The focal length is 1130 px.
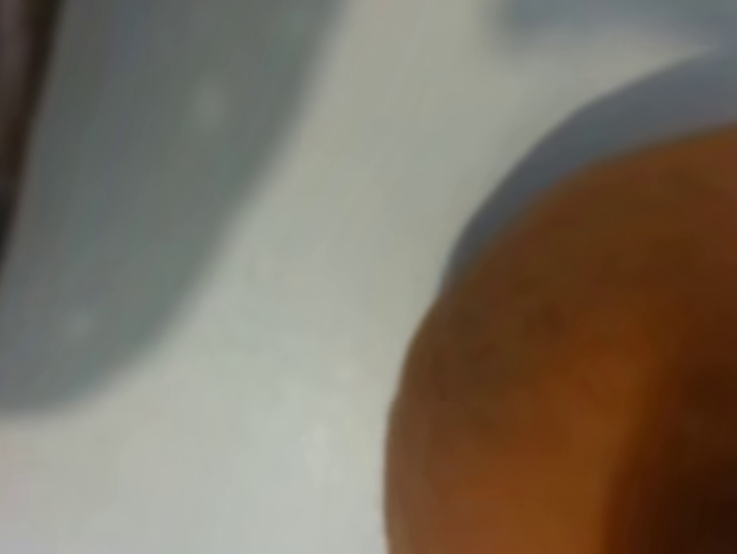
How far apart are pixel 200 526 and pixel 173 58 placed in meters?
0.050

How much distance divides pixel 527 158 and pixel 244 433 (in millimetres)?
42

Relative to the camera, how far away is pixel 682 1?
0.109 metres

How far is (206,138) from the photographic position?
11.4cm

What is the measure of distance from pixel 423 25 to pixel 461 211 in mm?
19

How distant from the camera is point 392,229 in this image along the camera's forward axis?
0.116 m

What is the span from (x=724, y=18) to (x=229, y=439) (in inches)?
2.62

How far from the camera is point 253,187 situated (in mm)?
115

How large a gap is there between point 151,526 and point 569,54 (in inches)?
2.66

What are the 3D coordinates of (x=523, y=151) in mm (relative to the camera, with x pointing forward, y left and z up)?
(114, -16, 13)

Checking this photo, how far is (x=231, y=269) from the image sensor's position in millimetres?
118

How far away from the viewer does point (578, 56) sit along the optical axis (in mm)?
111

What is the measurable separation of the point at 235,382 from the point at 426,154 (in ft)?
0.103

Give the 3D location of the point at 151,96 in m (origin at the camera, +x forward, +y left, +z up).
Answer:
(0.114, 0.021, 0.017)

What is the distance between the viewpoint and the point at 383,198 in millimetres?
115

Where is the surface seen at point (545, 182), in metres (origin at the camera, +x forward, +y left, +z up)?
(0.115, -0.018, 0.010)

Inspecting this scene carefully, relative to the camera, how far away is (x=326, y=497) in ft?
0.407

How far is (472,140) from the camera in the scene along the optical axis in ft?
0.371
